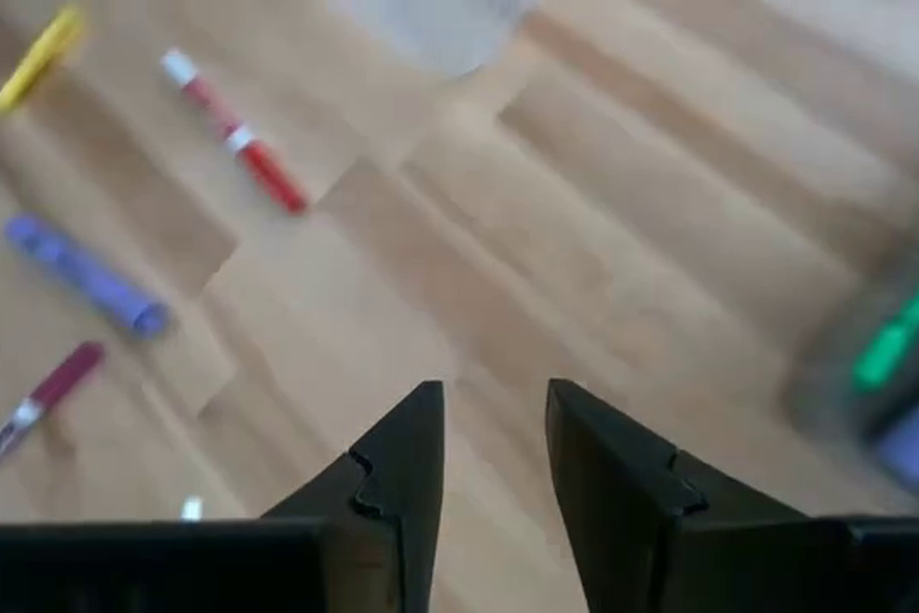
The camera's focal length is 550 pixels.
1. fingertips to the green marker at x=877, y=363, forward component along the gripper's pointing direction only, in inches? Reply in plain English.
The forward offset of the green marker at x=877, y=363 from the gripper's fingertips along the gripper's axis is 3.2 in.
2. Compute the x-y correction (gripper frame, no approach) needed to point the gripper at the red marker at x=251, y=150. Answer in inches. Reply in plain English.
The alignment correction needed for the red marker at x=251, y=150 in the tool frame is 4.6 in left and 1.2 in up.
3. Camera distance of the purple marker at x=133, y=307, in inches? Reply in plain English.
The purple marker at x=133, y=307 sits 11.4 in from the camera.
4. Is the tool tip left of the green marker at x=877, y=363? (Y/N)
Y.
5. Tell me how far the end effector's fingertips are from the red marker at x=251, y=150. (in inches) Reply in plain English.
The red marker at x=251, y=150 is located 9.6 in from the end effector's fingertips.
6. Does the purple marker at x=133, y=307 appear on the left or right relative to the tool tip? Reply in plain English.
Relative to my fingers, the purple marker at x=133, y=307 is on my left.
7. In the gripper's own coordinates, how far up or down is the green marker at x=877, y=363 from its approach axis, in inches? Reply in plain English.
The gripper's vertical error to the green marker at x=877, y=363, expressed in its own frame, is 1.3 in down.
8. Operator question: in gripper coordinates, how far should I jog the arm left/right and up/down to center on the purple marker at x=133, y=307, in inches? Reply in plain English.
To center the purple marker at x=133, y=307 on the tool axis, the gripper moves 7.0 in left and 1.8 in down.
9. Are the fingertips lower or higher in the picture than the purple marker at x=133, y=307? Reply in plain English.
The fingertips are lower in the picture.
